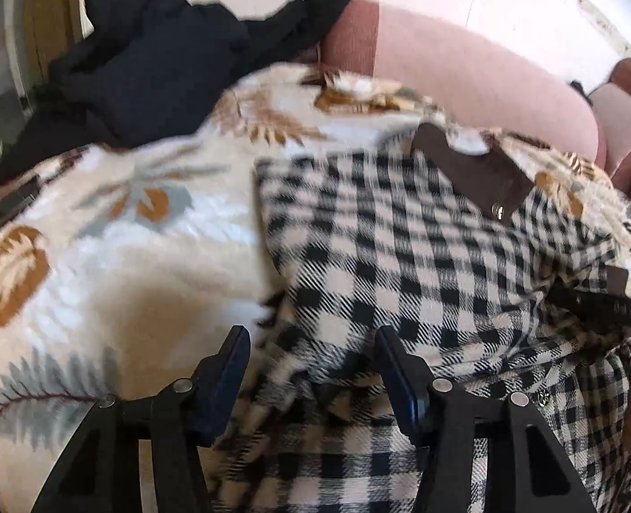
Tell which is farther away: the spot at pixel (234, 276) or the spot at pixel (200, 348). spot at pixel (234, 276)
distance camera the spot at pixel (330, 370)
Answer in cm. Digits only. 12.4
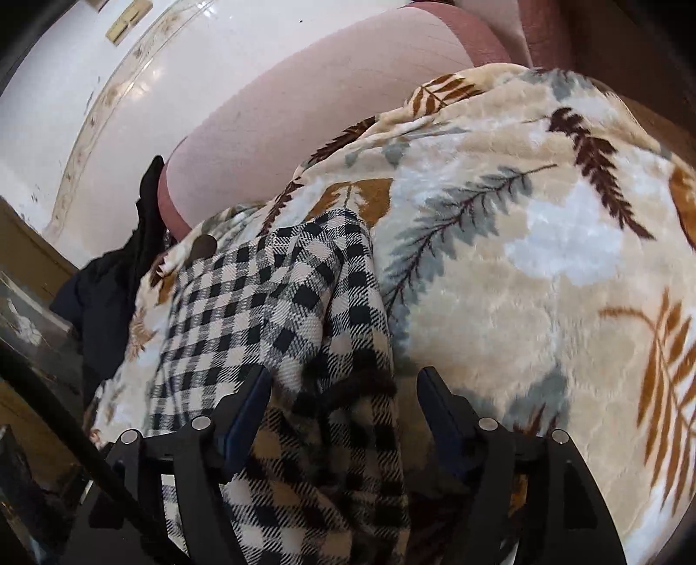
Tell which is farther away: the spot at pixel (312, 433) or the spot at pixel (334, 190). spot at pixel (334, 190)
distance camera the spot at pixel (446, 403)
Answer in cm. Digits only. 8.5
